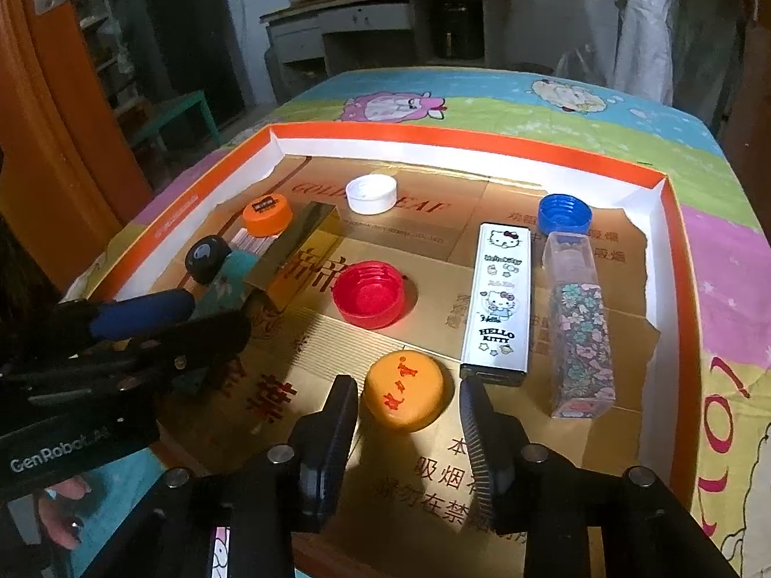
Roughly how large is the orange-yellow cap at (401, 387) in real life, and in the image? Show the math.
Actual size ~ 3.1 cm
Opposite edges: (370, 366), (441, 413)
Size in pixels = sqrt((441 - 370)**2 + (413 - 366)**2) = 85 px
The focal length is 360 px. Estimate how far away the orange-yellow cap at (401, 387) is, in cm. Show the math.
Distance from the camera = focal length * actual size / size in pixels = 360 * 3.1 / 85 = 13.1 cm
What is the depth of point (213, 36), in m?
1.829
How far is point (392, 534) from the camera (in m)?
0.102
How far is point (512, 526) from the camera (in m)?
0.065
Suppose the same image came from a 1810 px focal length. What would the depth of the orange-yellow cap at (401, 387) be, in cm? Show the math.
Distance from the camera = focal length * actual size / size in pixels = 1810 * 3.1 / 85 = 66.0 cm
